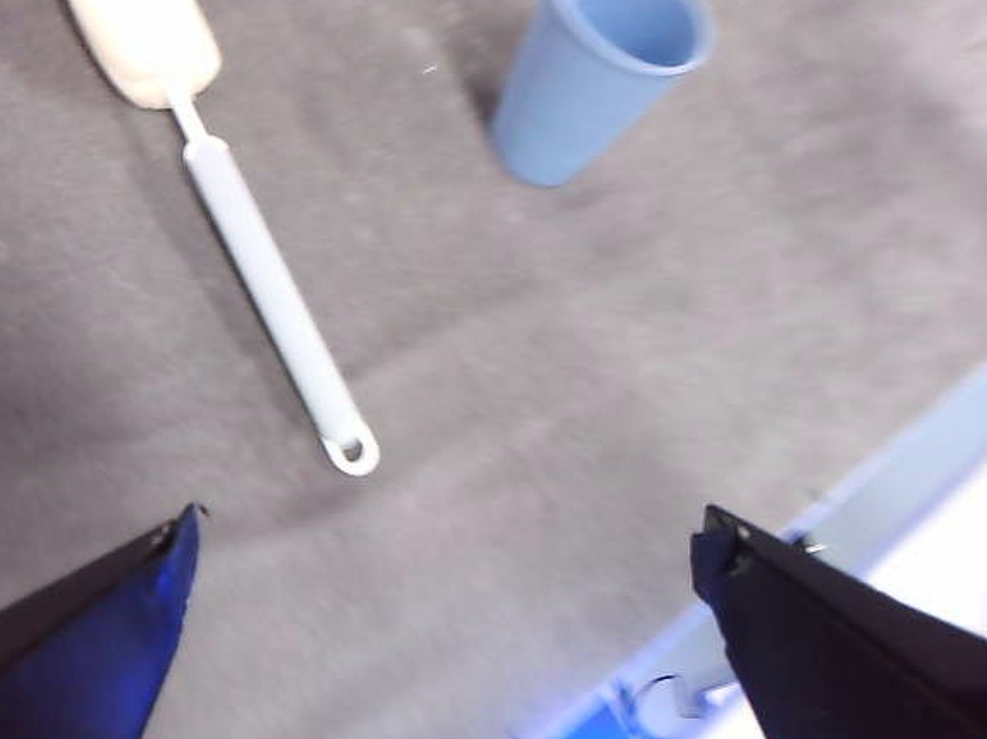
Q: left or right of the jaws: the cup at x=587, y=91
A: I'd say right.
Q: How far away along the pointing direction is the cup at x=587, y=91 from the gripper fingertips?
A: About 0.276 m.
